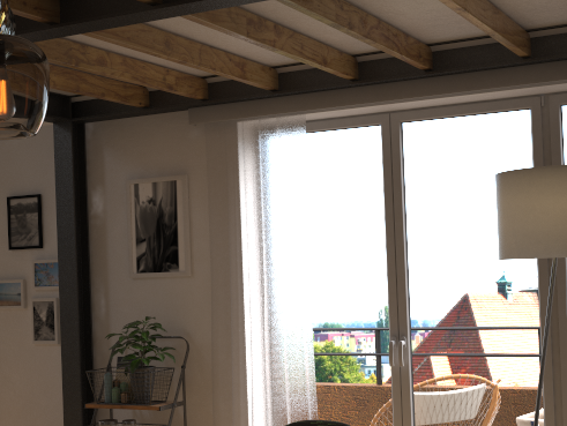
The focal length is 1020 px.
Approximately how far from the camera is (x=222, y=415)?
18.3 feet

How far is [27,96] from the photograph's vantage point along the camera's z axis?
184 centimetres

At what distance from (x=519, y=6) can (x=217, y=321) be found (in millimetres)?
2352

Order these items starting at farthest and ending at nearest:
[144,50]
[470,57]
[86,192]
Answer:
[86,192]
[470,57]
[144,50]

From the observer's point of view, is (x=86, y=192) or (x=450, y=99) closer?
(x=450, y=99)

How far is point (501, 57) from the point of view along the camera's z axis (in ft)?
16.1

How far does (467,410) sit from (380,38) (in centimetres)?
203

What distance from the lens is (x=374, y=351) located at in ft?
18.1

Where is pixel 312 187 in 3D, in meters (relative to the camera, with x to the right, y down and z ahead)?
(0.16, -0.14, 5.71)

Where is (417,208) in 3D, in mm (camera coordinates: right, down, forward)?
(705, -23, 5434)

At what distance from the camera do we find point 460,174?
5341 mm

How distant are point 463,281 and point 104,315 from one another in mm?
2133

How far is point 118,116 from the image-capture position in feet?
19.2

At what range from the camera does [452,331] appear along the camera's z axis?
17.5 ft

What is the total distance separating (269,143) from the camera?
5.53 m

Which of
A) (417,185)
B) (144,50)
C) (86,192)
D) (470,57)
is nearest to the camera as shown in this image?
(144,50)

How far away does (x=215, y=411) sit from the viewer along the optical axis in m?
5.59

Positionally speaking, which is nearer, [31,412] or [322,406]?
[322,406]

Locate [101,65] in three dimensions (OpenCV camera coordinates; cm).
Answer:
(-85, -68, 475)

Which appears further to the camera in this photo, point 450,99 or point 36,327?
point 36,327

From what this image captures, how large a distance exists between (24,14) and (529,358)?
299 cm

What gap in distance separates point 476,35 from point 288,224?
1382 mm

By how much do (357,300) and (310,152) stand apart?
864mm
